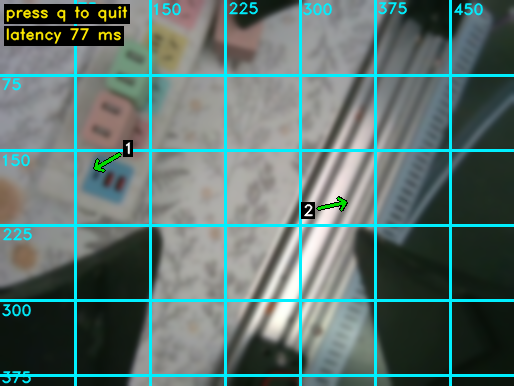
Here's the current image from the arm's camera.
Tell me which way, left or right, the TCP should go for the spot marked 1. Left.
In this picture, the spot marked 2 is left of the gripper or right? Right.
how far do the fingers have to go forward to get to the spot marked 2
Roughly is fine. 145 millimetres.
